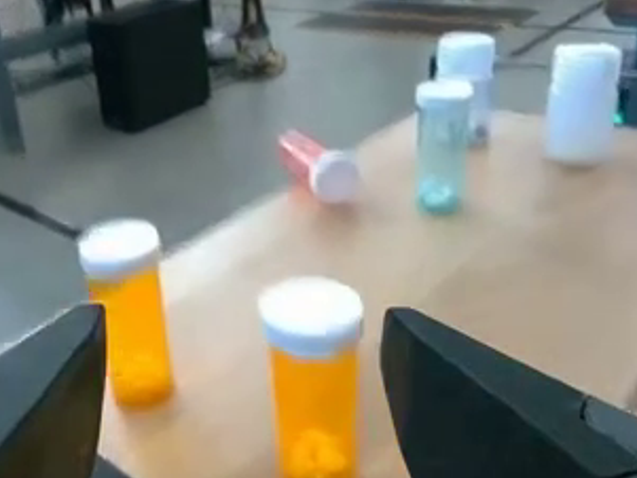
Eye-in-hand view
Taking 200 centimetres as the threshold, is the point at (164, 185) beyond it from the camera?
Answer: Yes
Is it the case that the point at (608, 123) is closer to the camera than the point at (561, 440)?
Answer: No
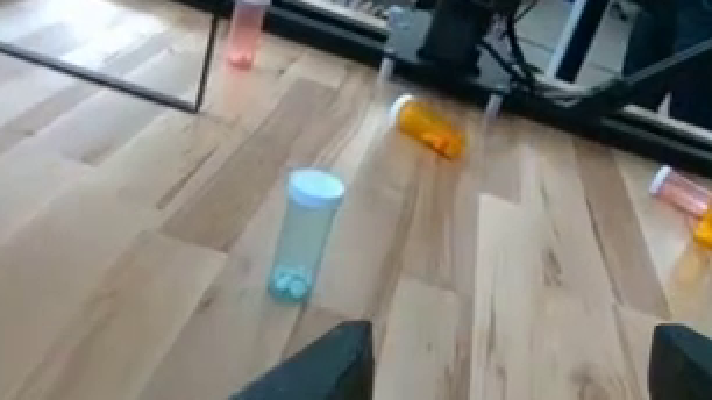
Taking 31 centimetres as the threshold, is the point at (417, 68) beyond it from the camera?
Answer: Yes
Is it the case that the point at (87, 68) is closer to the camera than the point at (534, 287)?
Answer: No
